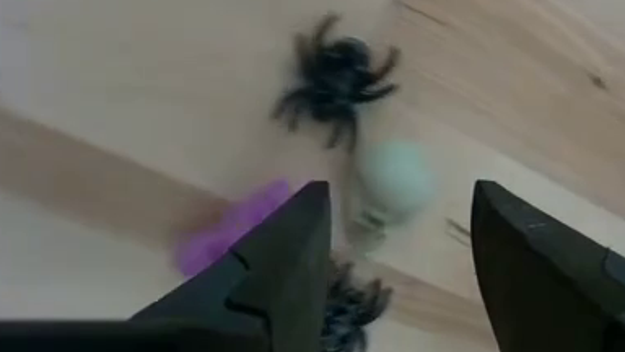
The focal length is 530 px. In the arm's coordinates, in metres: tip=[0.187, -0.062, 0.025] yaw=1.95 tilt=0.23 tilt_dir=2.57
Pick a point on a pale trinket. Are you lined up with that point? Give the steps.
Pale trinket: at (391, 178)
Spot straight below the gripper: (373, 161)
Offset right in the image ~ 0.005 m
Offset up in the image ~ -0.005 m
Image right, in the arm's axes = (cos(yaw), sin(yaw)) = (cos(1.95), sin(1.95)) = (-0.370, 0.929)
Image up, in the arm's axes = (-sin(yaw), cos(yaw)) = (-0.929, -0.370)
Move = offset right * image right + offset up * image up = 0.005 * (-0.370, 0.929) + (-0.005) * (-0.929, -0.370) = (0.003, 0.006) m
Goal = tip + move = (0.187, -0.062) + (0.003, 0.006) = (0.190, -0.056) m
Length of the move = sqrt(0.003**2 + 0.006**2) = 0.007 m
Lined up (within 0.02 m)? 0.007 < 0.02, so yes
